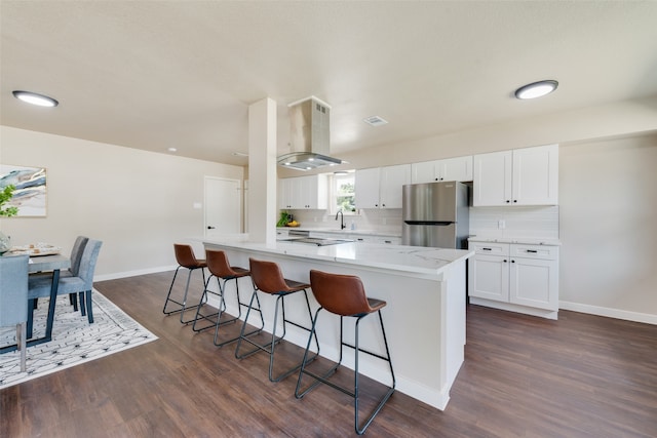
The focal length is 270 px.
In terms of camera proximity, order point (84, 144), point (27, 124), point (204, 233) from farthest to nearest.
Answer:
point (204, 233), point (84, 144), point (27, 124)

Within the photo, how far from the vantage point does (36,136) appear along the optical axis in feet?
13.6

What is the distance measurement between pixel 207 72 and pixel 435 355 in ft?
9.54

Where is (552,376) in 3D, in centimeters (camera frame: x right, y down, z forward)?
(172, 121, 208)

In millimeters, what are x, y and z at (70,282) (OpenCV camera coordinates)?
(-2822, 696, 2959)

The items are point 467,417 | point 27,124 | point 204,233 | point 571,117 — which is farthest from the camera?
point 204,233

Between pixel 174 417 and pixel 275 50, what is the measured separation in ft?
8.66

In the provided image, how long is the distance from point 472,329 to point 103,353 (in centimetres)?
364

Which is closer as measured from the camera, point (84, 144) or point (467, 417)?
point (467, 417)

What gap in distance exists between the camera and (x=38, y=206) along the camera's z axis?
4164 millimetres

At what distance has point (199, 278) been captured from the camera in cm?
494

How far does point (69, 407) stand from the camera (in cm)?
178

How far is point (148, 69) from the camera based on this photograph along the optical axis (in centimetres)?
237

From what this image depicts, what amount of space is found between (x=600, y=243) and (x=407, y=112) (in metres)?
2.87

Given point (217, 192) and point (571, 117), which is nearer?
point (571, 117)

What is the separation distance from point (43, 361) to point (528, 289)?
4973 millimetres

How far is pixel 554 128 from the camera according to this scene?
11.0 feet

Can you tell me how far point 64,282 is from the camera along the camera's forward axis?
2934mm

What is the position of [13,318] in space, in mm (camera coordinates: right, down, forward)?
(-2476, 784, 2131)

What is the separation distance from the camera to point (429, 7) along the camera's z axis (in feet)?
5.43

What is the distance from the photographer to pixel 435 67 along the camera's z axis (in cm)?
231

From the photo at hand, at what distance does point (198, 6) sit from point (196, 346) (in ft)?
8.96

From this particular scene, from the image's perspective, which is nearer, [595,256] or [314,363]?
[314,363]
